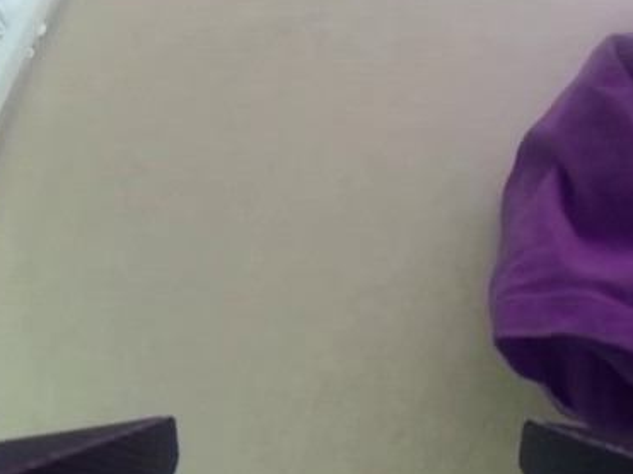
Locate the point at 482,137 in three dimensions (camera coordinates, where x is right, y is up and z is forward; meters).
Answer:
(0.091, 0.056, 0.315)

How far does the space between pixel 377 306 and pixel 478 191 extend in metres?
0.082

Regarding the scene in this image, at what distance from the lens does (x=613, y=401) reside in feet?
0.611

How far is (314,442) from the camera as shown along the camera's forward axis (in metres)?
0.258

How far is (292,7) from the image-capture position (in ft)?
1.209

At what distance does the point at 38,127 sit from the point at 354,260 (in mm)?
226

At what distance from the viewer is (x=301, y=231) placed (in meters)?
0.301

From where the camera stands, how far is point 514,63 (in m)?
0.334

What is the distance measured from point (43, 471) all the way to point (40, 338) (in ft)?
0.844

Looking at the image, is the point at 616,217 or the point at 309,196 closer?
the point at 616,217

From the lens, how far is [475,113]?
1.055 ft

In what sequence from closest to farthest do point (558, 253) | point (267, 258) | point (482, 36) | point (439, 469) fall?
point (558, 253) → point (439, 469) → point (267, 258) → point (482, 36)

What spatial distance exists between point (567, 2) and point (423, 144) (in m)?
0.162

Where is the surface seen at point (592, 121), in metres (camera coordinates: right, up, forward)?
(0.108, 0.047, 0.211)

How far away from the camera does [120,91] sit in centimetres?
35.5

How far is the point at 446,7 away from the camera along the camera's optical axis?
1.174ft

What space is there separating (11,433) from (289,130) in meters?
0.227

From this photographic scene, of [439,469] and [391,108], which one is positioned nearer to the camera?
[439,469]

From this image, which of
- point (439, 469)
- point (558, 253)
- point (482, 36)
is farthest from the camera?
point (482, 36)

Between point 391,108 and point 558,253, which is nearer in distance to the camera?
point 558,253

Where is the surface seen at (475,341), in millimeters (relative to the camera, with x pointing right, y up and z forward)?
(75, -49, 269)

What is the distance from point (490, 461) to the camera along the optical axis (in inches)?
9.67

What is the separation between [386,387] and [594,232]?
0.120 meters
